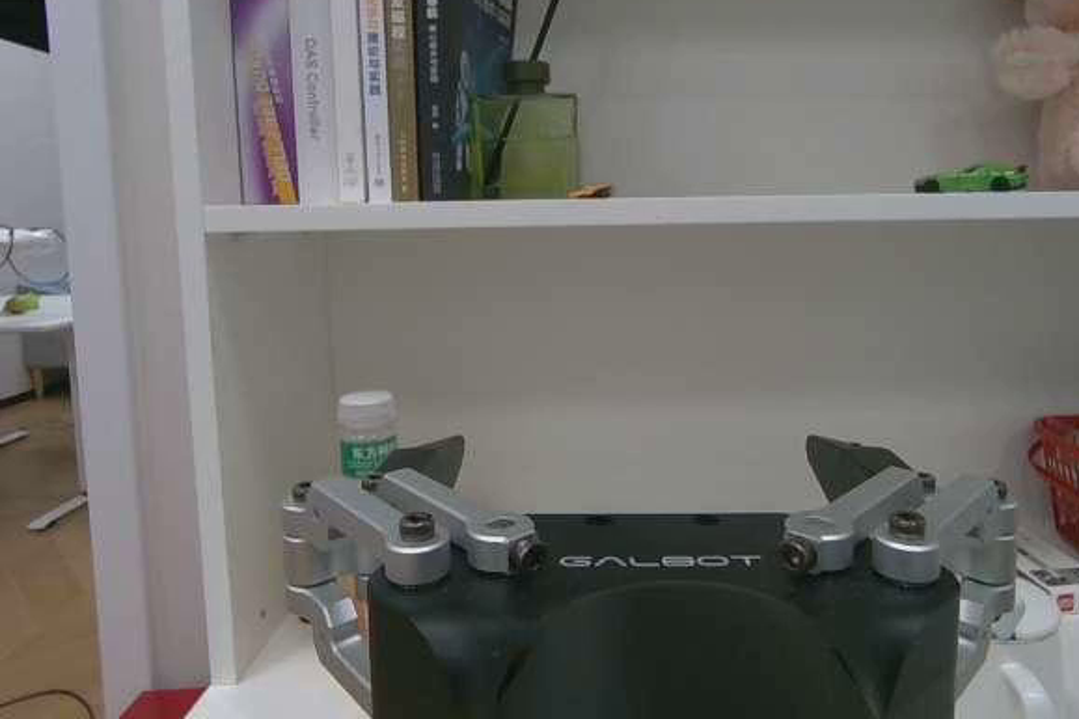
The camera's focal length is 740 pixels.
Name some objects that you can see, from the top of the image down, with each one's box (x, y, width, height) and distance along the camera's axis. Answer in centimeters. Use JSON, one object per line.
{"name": "green glass bottle", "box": [470, 61, 110, 138], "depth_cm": 60.8}
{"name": "green toy car", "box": [915, 164, 114, 30], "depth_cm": 55.5}
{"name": "white pill bottle", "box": [337, 391, 60, 88], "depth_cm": 52.7}

